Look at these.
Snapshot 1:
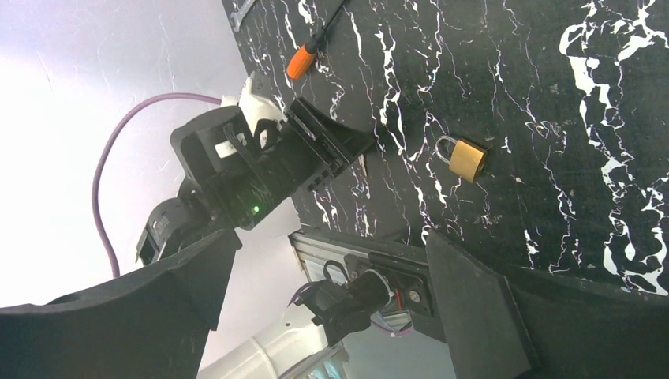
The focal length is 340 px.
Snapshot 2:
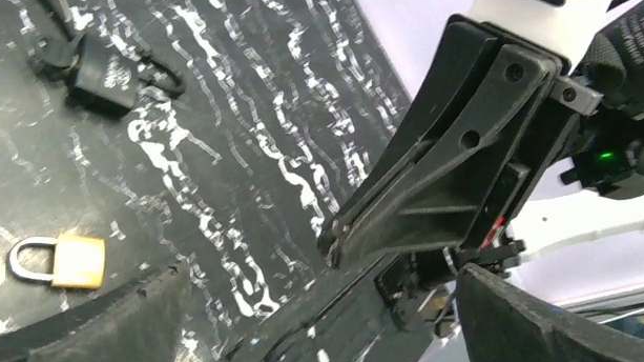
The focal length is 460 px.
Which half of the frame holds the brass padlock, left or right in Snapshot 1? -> right
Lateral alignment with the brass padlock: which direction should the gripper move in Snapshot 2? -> left
